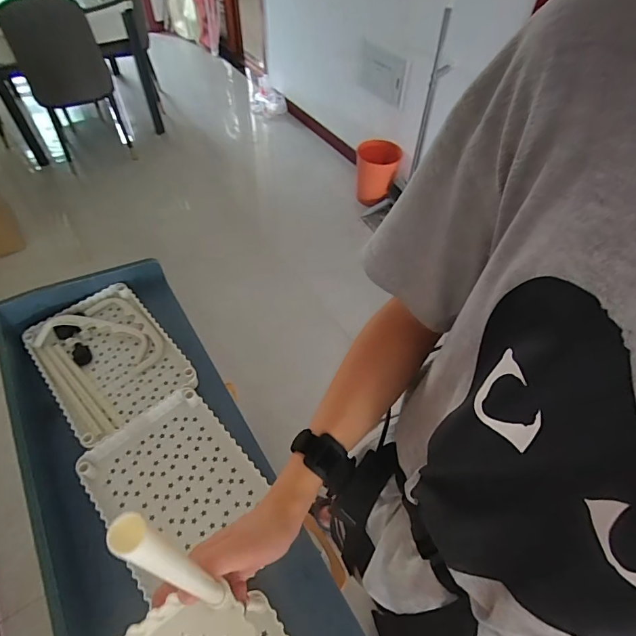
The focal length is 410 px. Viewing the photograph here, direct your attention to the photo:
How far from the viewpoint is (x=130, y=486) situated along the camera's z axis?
2.003 ft

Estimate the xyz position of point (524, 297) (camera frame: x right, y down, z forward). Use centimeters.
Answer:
(12.8, -1.3, 26.1)

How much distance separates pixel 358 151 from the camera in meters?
2.296

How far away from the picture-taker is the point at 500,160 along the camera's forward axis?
0.866ft

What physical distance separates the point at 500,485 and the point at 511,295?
13.4cm

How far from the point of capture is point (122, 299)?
2.657 feet

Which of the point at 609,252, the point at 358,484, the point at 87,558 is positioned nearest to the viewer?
the point at 609,252

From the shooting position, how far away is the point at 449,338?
0.352 metres

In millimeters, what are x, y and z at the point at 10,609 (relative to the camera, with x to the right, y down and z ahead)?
(-960, 910, 1257)

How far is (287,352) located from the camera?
1.829 meters

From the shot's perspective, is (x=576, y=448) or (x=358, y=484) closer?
(x=576, y=448)

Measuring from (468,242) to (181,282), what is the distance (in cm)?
212.6

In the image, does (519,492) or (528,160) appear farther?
(519,492)

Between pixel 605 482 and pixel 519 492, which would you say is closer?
pixel 605 482

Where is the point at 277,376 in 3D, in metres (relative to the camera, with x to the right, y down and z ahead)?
(-0.175, 0.249, 1.757)

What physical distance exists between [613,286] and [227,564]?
0.312 metres

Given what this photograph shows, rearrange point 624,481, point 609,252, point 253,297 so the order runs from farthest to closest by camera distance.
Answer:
1. point 253,297
2. point 624,481
3. point 609,252

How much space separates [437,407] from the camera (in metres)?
0.385

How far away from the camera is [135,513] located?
59.0cm

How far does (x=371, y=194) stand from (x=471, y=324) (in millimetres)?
2183

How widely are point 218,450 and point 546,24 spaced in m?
0.625

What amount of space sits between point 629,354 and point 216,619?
1.107 ft

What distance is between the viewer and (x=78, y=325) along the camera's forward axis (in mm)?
759
